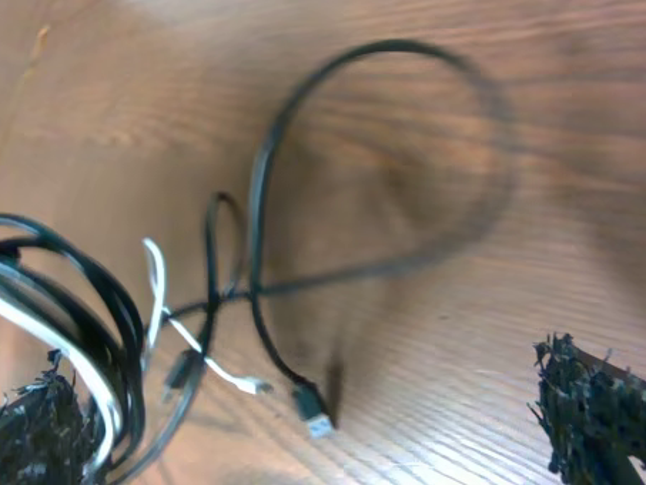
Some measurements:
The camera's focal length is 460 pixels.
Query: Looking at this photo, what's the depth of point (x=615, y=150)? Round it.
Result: 21 cm or so.
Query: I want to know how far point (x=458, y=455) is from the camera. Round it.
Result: That's 21 cm.
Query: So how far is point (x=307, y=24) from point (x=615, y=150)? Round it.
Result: 24 cm or so.
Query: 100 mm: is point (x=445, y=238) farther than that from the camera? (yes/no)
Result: yes
